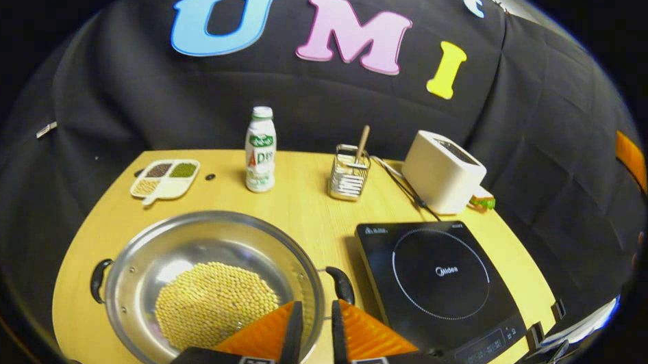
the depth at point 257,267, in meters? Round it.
0.29
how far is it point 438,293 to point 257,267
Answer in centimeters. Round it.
27
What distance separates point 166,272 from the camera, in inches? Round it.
9
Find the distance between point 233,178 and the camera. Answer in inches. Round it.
20
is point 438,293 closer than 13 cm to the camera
No.
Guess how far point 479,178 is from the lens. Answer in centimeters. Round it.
42
